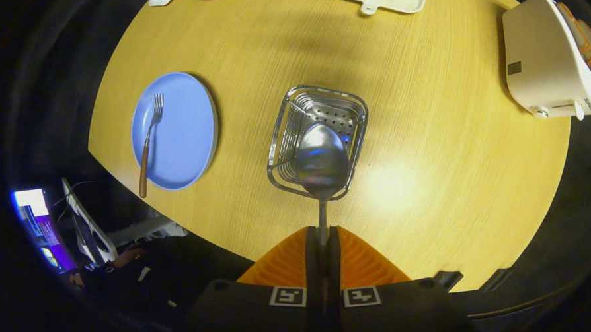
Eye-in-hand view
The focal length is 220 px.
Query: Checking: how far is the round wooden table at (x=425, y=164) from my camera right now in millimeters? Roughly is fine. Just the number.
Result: 257
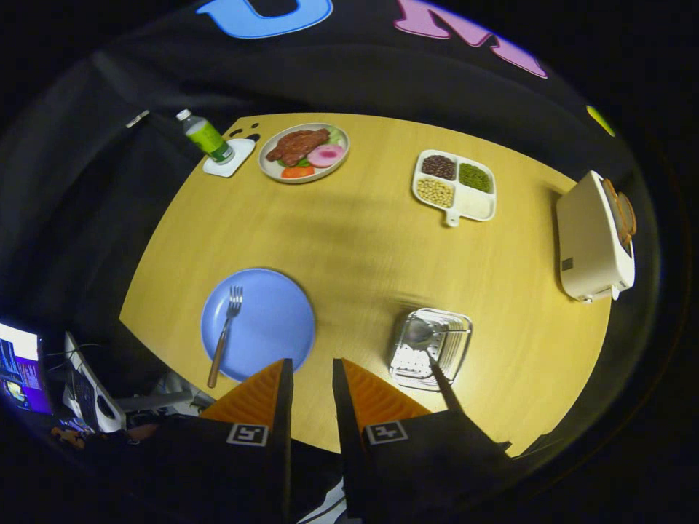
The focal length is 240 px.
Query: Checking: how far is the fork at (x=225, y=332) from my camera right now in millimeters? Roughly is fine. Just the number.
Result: 352
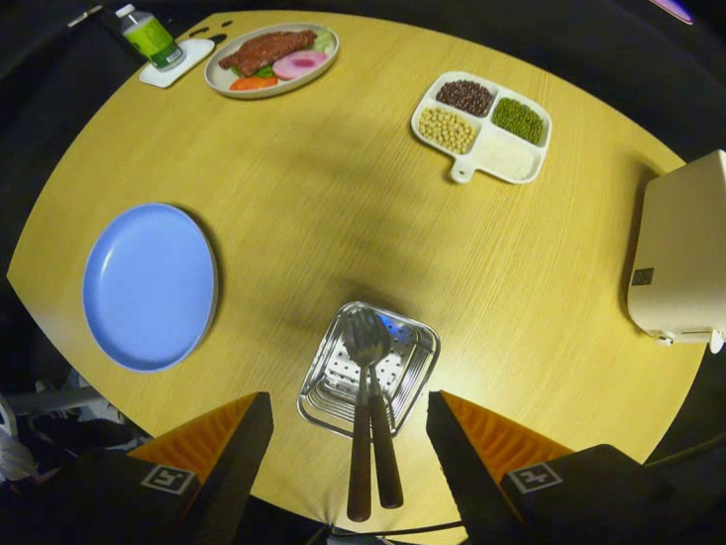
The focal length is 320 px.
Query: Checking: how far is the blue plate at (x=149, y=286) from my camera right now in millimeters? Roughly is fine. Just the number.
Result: 335
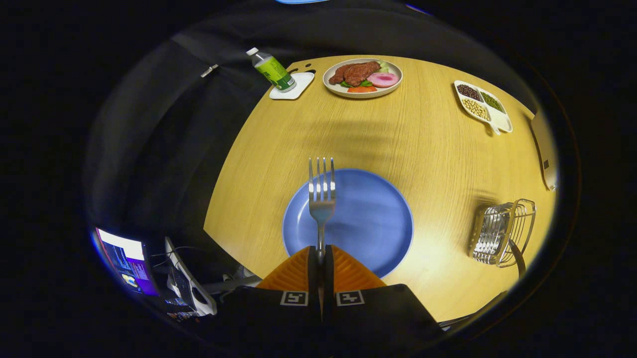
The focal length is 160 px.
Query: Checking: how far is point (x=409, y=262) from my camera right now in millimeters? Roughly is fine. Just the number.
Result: 212
